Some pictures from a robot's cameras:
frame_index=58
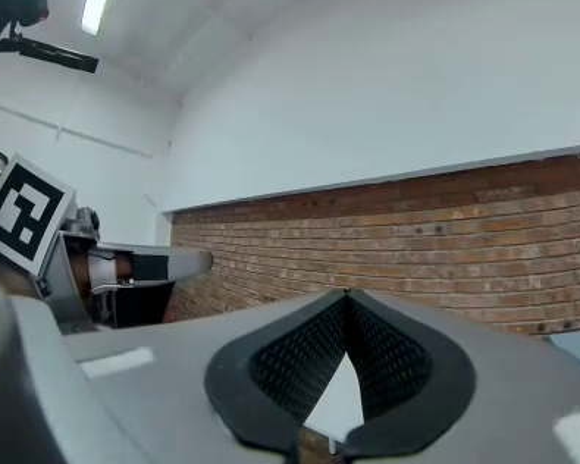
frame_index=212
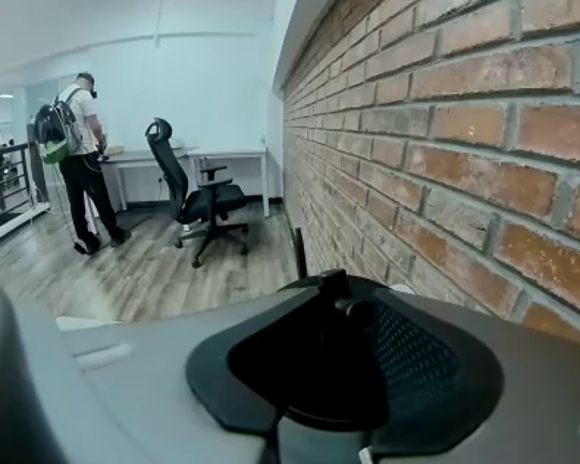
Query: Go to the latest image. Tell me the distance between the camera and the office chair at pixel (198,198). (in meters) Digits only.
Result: 1.72
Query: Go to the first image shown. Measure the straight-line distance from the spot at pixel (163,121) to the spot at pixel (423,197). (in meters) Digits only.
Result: 3.30
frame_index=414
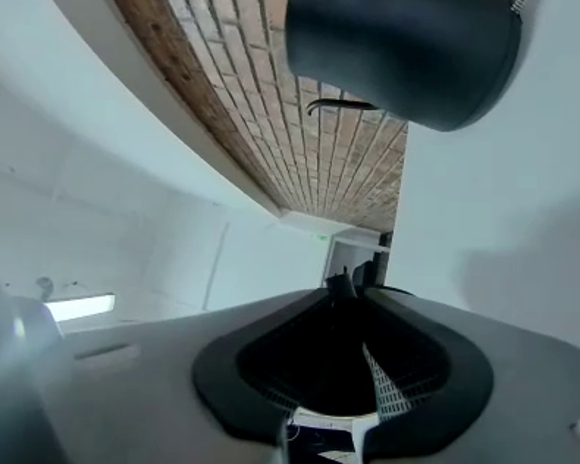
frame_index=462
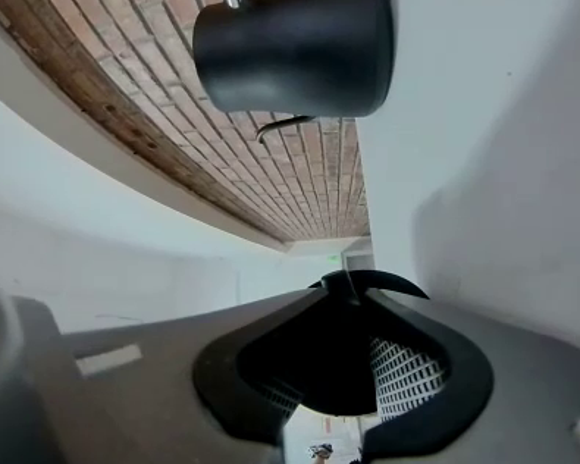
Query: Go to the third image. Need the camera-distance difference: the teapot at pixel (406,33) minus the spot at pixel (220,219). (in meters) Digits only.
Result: -2.93
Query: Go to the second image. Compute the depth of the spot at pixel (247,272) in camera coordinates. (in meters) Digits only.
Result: 1.60
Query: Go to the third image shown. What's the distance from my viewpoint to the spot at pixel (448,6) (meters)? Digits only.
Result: 0.06
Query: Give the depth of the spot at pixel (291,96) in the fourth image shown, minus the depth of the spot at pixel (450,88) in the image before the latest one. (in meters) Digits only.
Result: 0.06
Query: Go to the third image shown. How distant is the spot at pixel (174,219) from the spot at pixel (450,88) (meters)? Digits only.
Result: 3.48
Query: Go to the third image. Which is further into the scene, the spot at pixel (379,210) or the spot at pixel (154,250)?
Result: spot at pixel (154,250)
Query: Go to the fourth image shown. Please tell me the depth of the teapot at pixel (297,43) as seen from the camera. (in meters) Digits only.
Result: 0.11
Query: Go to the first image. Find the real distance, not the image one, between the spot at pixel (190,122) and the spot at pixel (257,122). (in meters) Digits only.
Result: 1.45
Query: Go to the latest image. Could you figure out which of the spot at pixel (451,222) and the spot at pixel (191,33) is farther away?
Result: spot at pixel (191,33)
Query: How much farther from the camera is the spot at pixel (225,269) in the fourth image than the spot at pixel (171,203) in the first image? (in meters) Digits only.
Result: 0.63
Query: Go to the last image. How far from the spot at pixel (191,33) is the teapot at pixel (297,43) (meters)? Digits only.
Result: 0.33
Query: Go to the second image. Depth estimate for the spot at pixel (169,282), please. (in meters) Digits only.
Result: 1.52
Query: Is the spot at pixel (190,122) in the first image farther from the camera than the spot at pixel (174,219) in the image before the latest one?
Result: no
